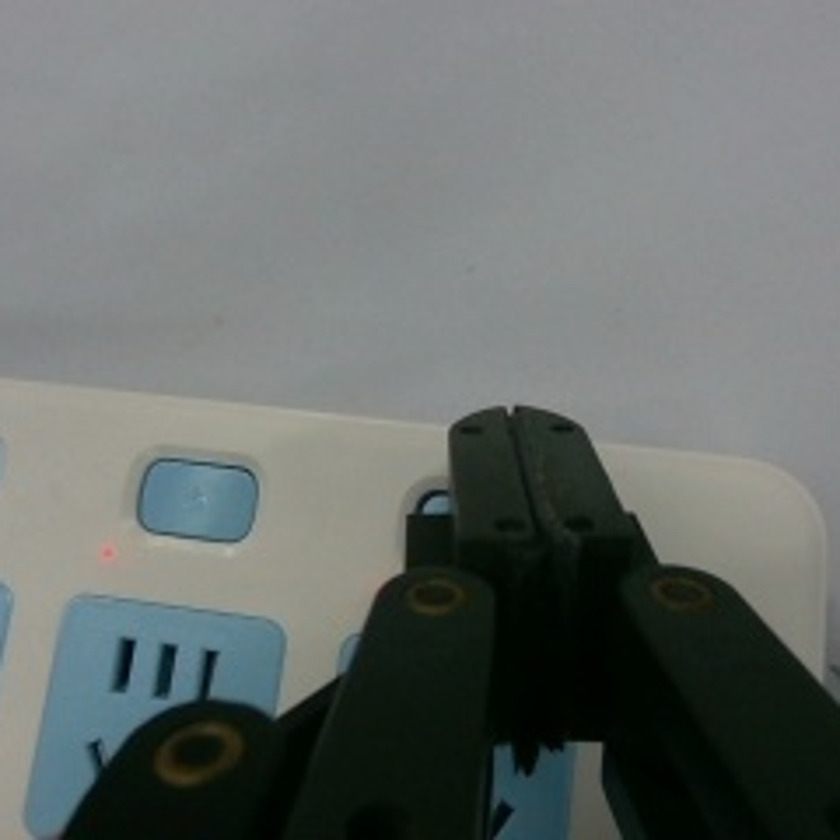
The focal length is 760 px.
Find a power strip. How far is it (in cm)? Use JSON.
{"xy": [36, 558], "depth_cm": 11.4}
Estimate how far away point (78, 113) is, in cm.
16.3
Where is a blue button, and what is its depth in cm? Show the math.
Location: (197, 498)
Edges: (141, 492), (252, 508)
Size in pixels = √((252 - 141)² + (508 - 492)²) = 112 px
Actual size ≈ 1.7 cm
Depth = focal length · actual size / size in pixels = 760 · 1.7 / 112 = 11.5 cm
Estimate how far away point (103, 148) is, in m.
0.161
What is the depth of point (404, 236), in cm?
15.3
